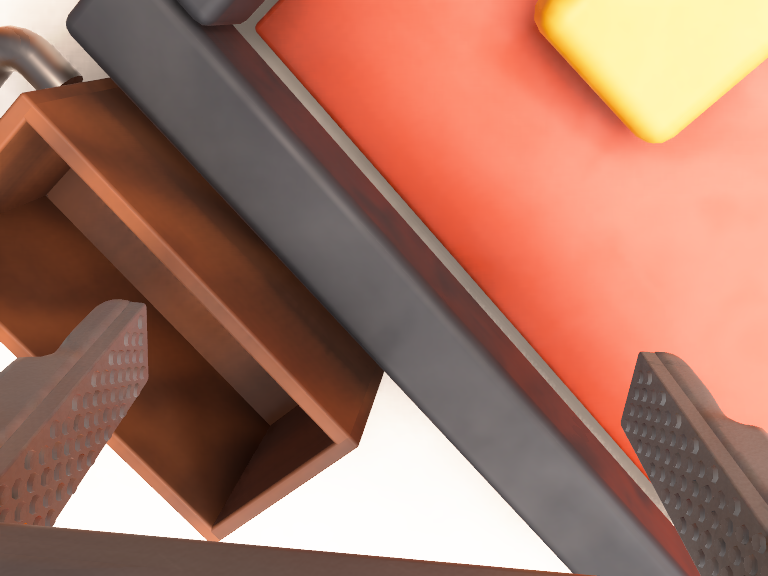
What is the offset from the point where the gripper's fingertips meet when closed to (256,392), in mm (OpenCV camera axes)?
(-47, 20, 89)

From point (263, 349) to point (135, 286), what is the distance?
0.280 ft

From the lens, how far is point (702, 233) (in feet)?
0.71

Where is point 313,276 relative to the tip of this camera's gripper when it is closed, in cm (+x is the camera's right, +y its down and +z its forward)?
(-2.1, -2.1, 3.2)

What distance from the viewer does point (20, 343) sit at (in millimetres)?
193

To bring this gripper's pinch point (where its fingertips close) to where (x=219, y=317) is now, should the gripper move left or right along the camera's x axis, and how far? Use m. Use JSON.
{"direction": "left", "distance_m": 0.043}

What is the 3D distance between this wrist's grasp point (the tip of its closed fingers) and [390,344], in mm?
36

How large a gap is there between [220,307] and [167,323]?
0.250 ft

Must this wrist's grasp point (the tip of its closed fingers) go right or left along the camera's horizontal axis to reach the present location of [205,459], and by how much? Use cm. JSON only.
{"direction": "left", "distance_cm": 5.7}

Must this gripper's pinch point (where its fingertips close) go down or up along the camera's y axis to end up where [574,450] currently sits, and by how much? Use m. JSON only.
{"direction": "down", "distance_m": 0.029}

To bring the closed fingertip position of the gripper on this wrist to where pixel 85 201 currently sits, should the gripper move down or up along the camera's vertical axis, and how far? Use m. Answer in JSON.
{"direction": "up", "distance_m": 0.046}

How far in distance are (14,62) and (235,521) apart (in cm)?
14.0

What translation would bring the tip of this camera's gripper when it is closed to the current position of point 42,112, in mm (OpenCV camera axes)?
(-82, -59, 4)

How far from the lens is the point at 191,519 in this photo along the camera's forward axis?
20.5 centimetres

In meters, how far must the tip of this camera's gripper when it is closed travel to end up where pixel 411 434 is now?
0.12

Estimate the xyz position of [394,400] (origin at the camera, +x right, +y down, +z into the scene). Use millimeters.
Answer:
(4, 42, 267)

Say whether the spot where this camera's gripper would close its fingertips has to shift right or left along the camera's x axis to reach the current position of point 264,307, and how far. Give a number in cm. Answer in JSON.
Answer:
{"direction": "left", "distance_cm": 3.4}

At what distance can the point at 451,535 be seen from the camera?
0.28m

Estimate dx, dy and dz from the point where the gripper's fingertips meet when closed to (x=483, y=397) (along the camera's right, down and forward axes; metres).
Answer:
(0.027, 0.013, 0.037)

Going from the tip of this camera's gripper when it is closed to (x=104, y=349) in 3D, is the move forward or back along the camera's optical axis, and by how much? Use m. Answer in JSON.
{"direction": "back", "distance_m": 0.027}
